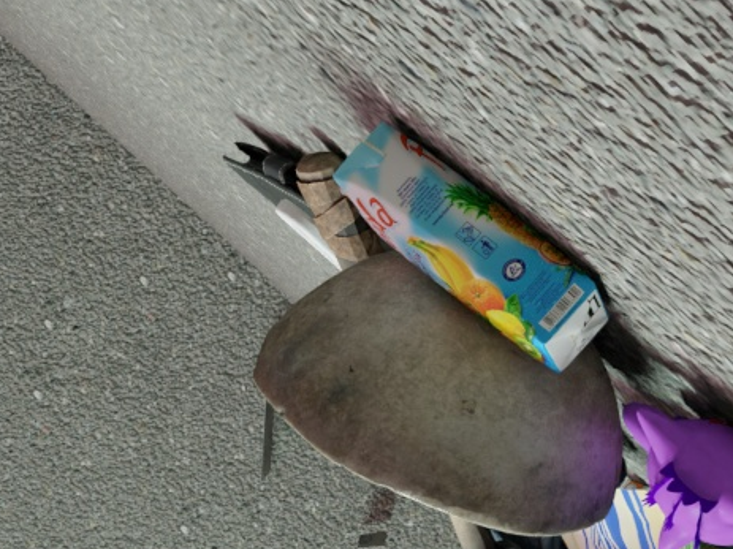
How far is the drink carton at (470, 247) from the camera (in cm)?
60.1
